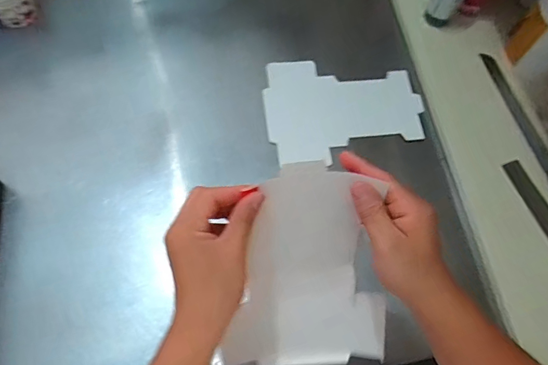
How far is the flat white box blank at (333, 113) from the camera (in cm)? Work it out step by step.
Edge pixels: (264, 114), (424, 109)
True size ≈ 27.4 cm
Apparent size = √((424 − 264)² + (114 − 109)²) = 160 px
Focal length ≈ 400 px
Depth = focal length × true size ÷ apparent size = 400 × 27.4 ÷ 160 = 68.5 cm
